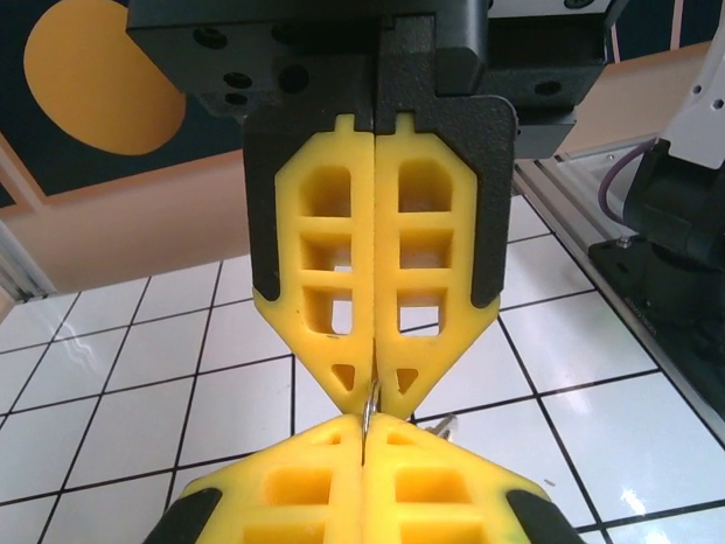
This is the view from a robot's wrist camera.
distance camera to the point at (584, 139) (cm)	64.4
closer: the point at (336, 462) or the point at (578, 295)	point at (336, 462)
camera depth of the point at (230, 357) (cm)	46.4
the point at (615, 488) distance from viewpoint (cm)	30.3
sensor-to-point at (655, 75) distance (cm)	60.1
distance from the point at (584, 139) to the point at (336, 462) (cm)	68.7
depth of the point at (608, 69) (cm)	59.0
